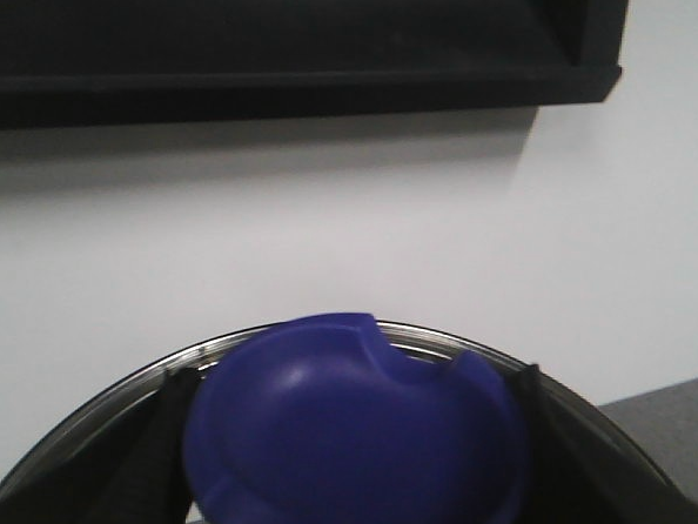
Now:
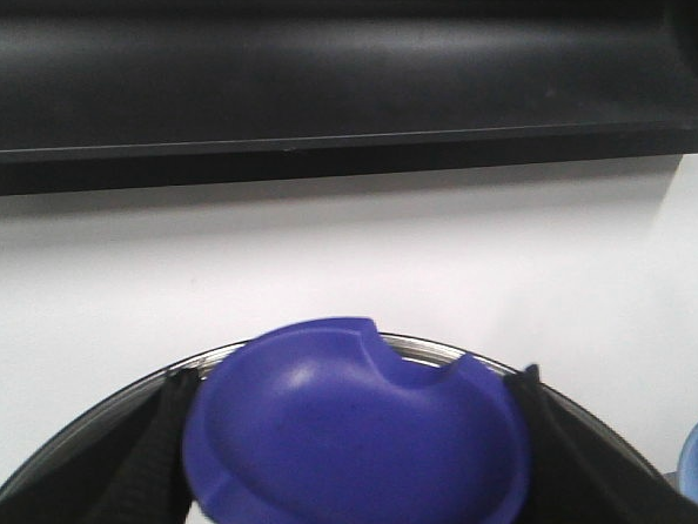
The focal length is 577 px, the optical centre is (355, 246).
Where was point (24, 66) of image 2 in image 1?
out of view
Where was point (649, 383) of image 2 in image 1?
[513, 332]
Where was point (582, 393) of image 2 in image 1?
hidden
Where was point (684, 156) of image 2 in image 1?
[540, 108]
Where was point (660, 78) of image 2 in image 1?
[509, 25]
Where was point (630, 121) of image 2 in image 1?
[477, 69]
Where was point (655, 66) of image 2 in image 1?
[503, 13]
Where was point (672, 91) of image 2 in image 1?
[520, 39]
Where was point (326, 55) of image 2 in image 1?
out of view
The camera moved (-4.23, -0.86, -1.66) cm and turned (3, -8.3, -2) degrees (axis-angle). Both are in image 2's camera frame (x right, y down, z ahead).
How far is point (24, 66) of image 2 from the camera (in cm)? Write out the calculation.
Same point in image 1: out of view, so can't triangulate
Depth ≈ 29.8 cm
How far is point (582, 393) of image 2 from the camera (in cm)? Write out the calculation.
Same point in image 1: hidden, so can't triangulate
Depth ≈ 48.5 cm
